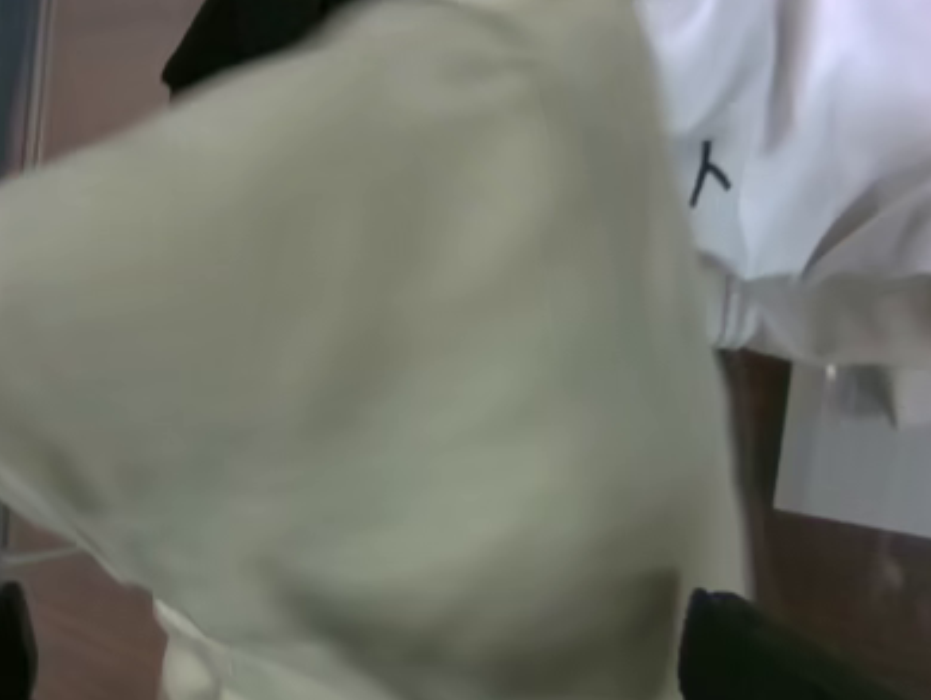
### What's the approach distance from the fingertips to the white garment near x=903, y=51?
Around 7.6 cm to go.

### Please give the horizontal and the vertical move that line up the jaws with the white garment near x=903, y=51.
Translate 9.5 cm to the right and 6.1 cm up.

